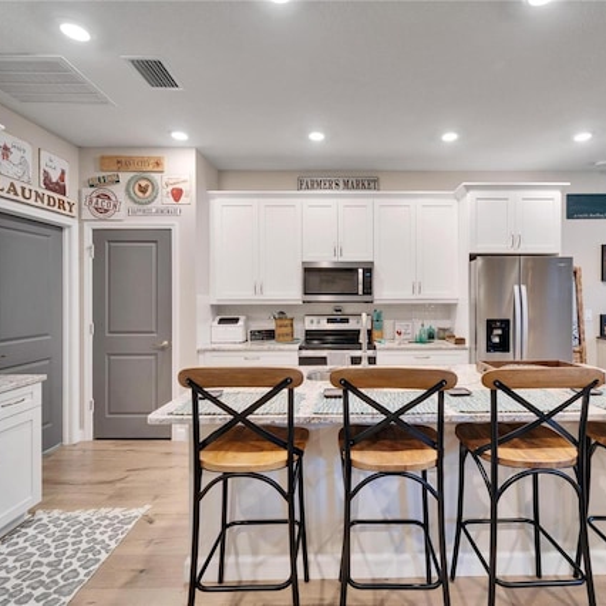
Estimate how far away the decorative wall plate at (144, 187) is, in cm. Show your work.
Opposite edges: (125, 189), (159, 189)
Physical size ≈ 31.5 cm
Apparent size = 159 - 125 = 34 px
Focal length ≈ 420 px
Depth = focal length × physical size / apparent size = 420 × 31.5 / 34 = 389.1 cm
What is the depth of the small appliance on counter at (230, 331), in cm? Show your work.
Opposite edges: (210, 330), (246, 330)
Physical size ≈ 36.6 cm
Apparent size = 246 - 210 = 36 px
Depth = focal length × physical size / apparent size = 420 × 36.6 / 36 = 427.0 cm
